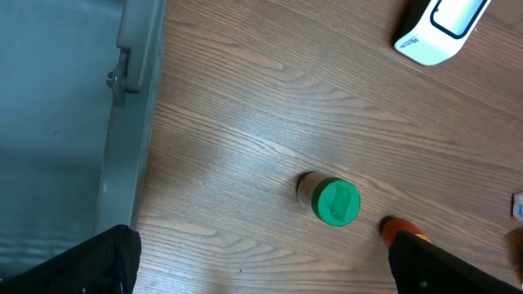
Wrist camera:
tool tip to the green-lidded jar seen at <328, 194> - 28 cm
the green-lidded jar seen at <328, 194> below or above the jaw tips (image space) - Above
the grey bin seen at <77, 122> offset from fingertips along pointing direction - 27 cm
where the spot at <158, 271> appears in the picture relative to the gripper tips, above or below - Below
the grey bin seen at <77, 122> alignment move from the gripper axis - Left by 25 cm / down by 5 cm
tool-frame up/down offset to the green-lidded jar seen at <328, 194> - Down by 14 cm
